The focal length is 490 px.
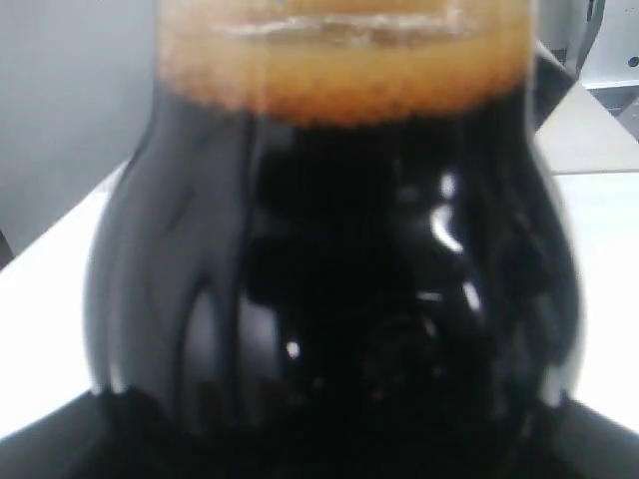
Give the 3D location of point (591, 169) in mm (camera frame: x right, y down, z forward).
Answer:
(304, -54, 552)

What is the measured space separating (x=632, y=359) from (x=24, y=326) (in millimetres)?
491

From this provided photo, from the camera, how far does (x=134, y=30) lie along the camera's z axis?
1.155 metres

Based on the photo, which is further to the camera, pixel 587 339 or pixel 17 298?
pixel 17 298

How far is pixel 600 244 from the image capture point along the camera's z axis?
0.434 m

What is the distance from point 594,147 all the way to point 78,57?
994 millimetres

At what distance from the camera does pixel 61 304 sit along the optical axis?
0.478m

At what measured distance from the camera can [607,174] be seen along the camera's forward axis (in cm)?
53.8

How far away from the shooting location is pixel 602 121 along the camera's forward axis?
65.8 cm

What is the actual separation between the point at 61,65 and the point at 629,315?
108.7cm

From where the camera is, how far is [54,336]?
436 millimetres

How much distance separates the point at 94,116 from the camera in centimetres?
110.5

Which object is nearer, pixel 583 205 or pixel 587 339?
pixel 587 339

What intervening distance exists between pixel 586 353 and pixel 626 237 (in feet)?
0.487

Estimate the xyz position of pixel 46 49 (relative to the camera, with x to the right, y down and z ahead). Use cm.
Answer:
(-54.9, -34.0, 100.4)

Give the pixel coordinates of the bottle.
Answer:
[339,290]

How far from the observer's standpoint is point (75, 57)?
1.054m

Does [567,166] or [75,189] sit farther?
[75,189]
